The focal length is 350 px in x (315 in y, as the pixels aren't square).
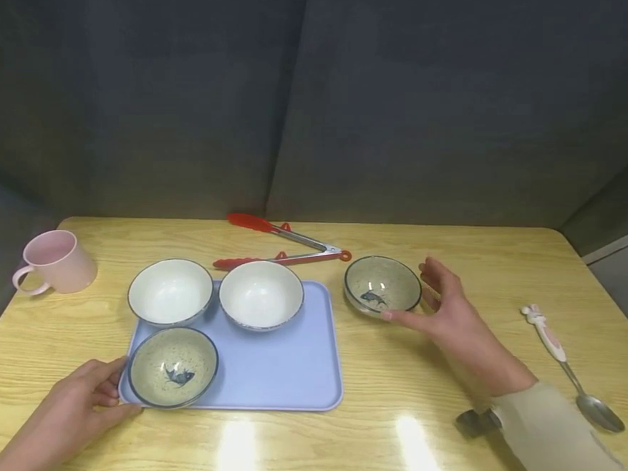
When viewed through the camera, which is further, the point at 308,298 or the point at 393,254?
the point at 393,254

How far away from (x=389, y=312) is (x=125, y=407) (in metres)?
0.361

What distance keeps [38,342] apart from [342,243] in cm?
54.1

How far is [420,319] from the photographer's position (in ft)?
1.495

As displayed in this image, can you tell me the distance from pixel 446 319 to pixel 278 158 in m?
0.324

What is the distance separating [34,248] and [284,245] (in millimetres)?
419

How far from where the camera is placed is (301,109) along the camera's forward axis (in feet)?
1.464

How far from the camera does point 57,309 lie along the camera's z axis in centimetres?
52.2

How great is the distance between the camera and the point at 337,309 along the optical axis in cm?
56.9

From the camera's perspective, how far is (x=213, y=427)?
0.436m

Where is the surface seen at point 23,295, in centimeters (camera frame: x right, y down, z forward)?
(-49.2, 11.4, 52.9)

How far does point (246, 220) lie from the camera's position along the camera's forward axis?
669 millimetres

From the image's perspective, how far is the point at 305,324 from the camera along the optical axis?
54.3cm

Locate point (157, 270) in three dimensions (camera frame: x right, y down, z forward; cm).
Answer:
(-24.4, 6.2, 52.1)

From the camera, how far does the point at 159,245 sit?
639 millimetres

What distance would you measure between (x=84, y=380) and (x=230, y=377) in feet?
0.607

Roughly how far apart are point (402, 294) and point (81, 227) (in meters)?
0.630

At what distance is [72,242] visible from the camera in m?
0.508

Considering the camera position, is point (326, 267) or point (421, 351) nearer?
point (421, 351)

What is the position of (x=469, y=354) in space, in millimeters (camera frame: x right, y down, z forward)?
(174, 151, 434)
